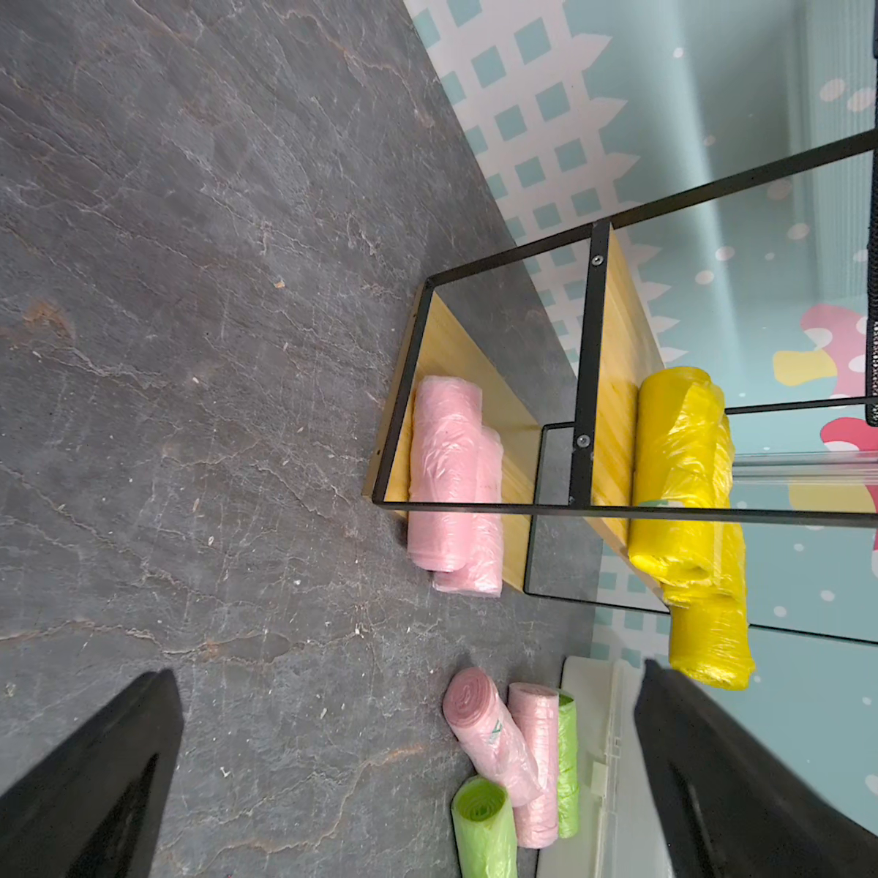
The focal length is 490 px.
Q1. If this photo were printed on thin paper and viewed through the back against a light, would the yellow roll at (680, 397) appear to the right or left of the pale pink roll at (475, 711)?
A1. left

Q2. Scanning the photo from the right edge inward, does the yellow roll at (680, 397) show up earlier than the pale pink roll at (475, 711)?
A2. yes

